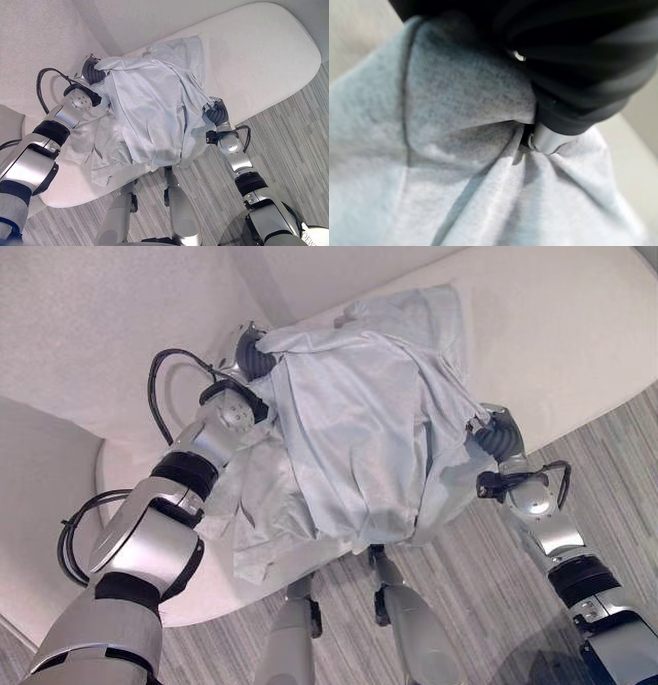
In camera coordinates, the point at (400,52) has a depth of 6.8 cm.
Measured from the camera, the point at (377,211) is 8.5 cm away.
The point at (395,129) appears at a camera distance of 8.3 cm.
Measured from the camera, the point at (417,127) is 8.3 cm away.
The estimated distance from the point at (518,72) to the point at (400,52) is 5.1 cm.
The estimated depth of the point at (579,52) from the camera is 4.3 cm.
